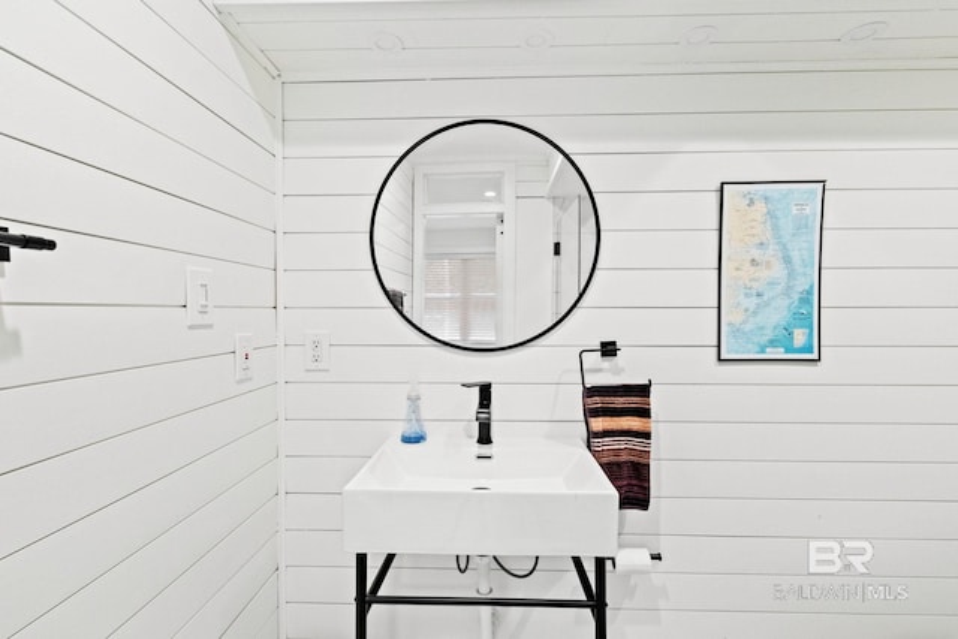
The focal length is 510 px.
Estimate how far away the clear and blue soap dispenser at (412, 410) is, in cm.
163.9
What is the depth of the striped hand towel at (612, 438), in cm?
156.1
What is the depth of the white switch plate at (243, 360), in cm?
143.7
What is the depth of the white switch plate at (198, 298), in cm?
120.7
